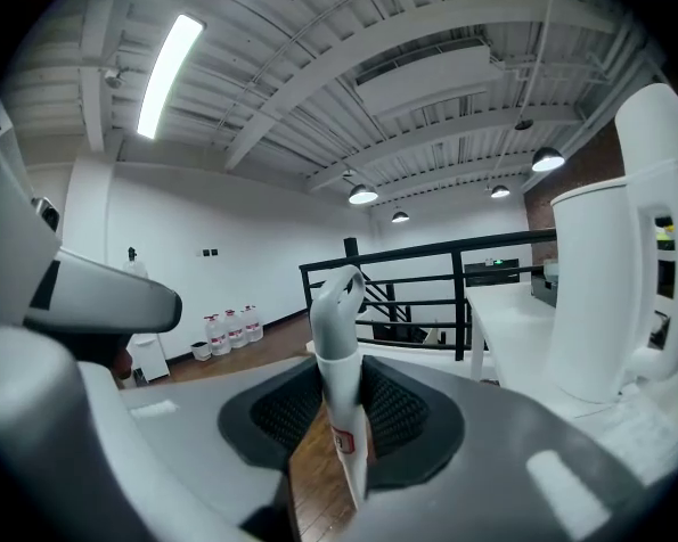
> Could you estimate how far the spot at (323, 418) is from the camera? (Unit: m) Roughly is fine.
0.9 m
> Compared with the spot at (385, 230), is the spot at (227, 212) closer to the camera?
Yes
> what's the real distance the spot at (385, 230) to the spot at (422, 156)
(Unit: m) Roughly is fine.
2.8 m
> Order the spot at (220, 170) and the spot at (422, 156) by distance to the camera: which is closest?
The spot at (220, 170)
> What's the z-distance of the spot at (227, 322) from the camera? (Unit: m) Roughly is fine.
2.1 m
> Kindly provide the distance between the spot at (220, 170) and the spot at (323, 418). (Unit: m) Roughly is fine.
3.2 m
> distance from camera to the spot at (213, 331)? (Unit: m) Roughly is fine.
1.9 m
> Could you tell me how far apart the spot at (227, 212) and the spot at (227, 322) really are? (Unit: m) Roughly is fine.
1.6 m
